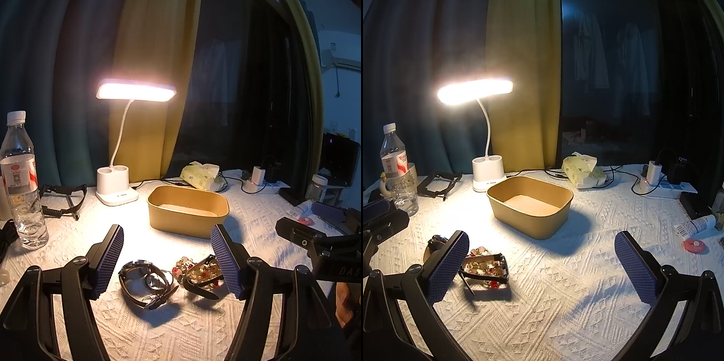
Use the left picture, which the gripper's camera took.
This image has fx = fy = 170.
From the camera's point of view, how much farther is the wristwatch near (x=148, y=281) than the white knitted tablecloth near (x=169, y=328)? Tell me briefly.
By about 6.0cm.
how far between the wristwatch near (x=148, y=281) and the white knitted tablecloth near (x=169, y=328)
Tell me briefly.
~7.5cm
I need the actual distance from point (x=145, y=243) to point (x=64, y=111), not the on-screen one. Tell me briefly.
It's about 37.9cm.
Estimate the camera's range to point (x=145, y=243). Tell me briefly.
Somewhere near 28.3cm.
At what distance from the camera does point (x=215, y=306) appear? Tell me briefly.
17.7cm, roughly.
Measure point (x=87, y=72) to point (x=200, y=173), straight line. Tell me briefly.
The distance is about 44.5cm.
